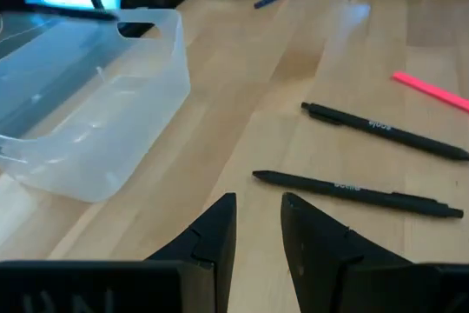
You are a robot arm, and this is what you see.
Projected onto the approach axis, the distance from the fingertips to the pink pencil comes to 16 centimetres.
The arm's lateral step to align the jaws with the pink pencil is 20 centimetres to the right.
